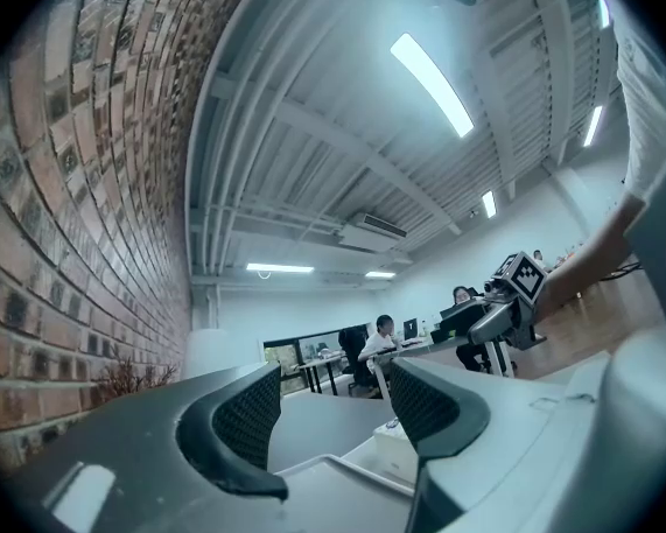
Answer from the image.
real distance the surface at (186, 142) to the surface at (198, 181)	115 centimeters
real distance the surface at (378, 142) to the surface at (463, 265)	372 centimeters
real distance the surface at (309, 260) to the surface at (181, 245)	252 centimeters
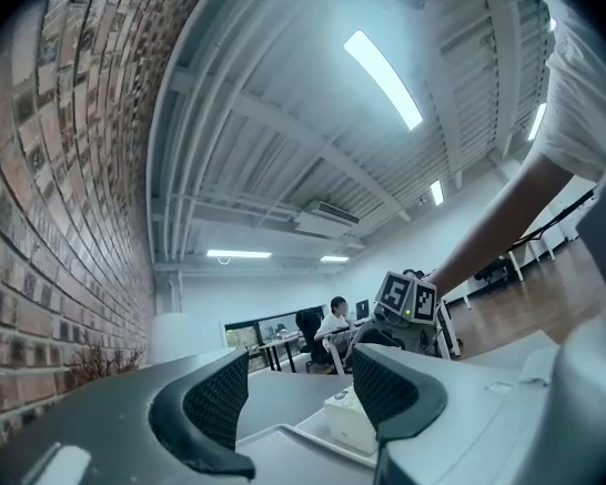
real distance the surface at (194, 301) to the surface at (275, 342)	194 centimeters
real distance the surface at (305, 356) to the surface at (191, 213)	386 centimeters
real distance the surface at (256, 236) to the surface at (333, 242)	200 centimeters
